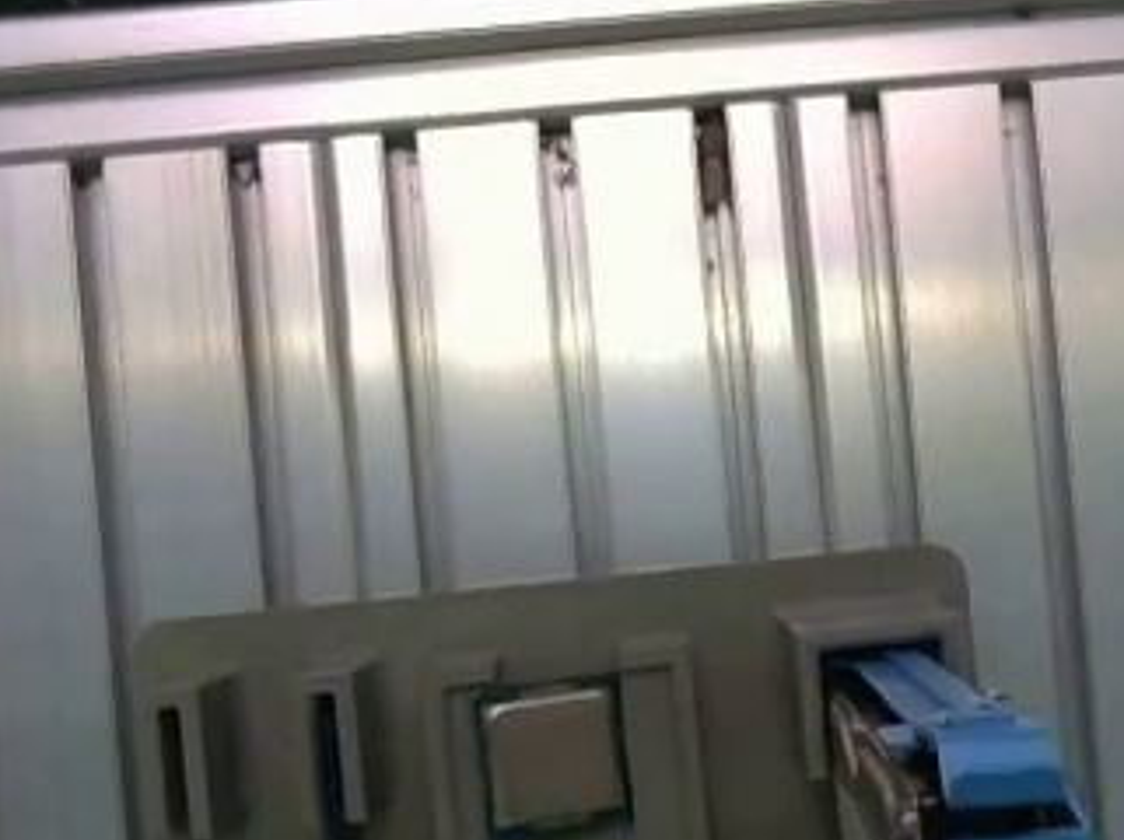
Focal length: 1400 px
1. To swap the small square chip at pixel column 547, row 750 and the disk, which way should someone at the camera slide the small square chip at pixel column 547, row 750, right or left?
Right.
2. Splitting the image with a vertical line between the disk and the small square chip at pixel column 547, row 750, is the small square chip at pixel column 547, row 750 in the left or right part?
Left.
